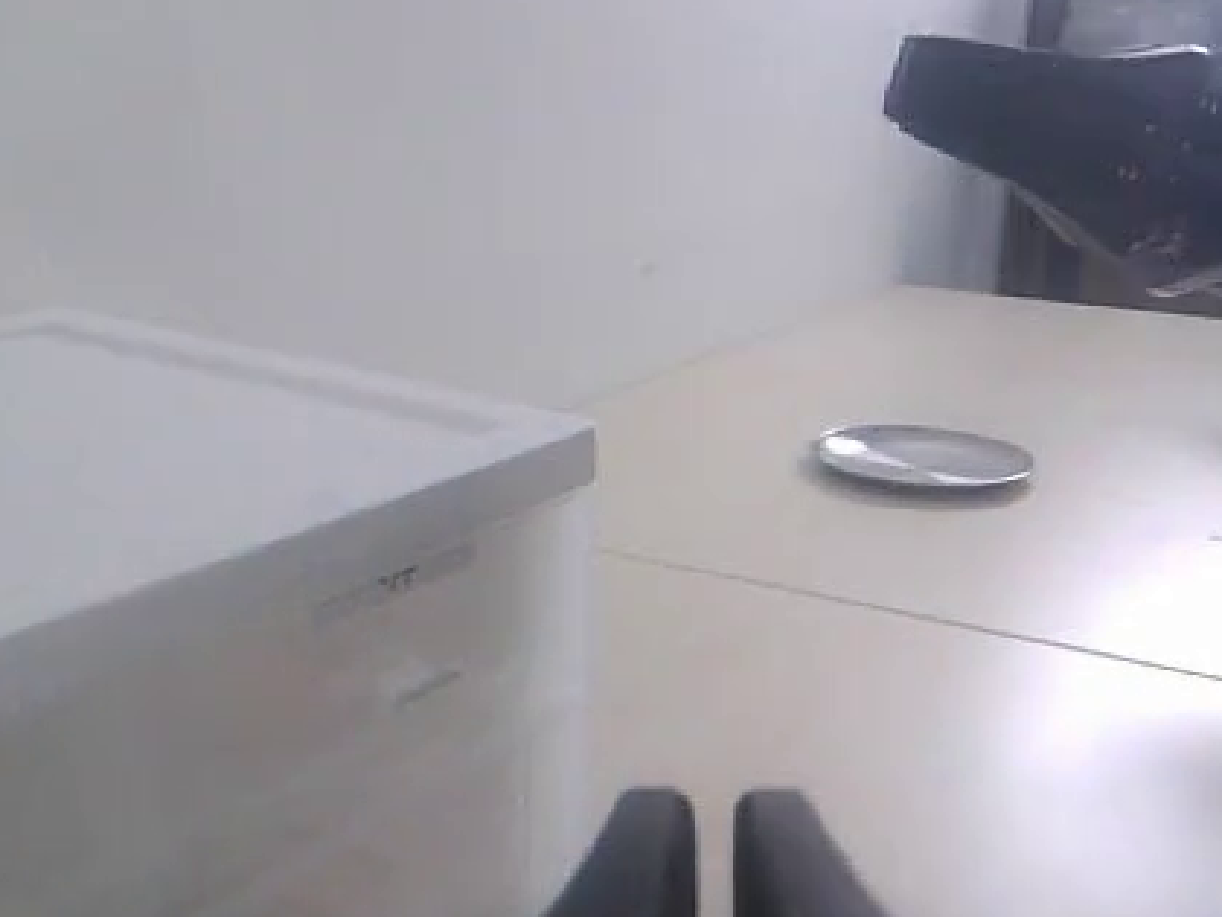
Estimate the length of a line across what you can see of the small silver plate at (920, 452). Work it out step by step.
Physical size ≈ 18.2 cm
Opposite edges: (812, 453), (1030, 466)
Size in pixels = √((1030 − 812)² + (466 − 453)²) = 218 px
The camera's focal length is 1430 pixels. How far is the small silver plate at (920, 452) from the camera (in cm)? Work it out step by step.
Depth = focal length × physical size / size in pixels = 1430 × 18.2 / 218 = 119.4 cm
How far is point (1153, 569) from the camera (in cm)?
99.4
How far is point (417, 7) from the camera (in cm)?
96.3
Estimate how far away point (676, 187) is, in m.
1.337
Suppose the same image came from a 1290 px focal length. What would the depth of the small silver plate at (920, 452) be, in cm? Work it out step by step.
Depth = focal length × physical size / size in pixels = 1290 × 18.2 / 218 = 107.7 cm
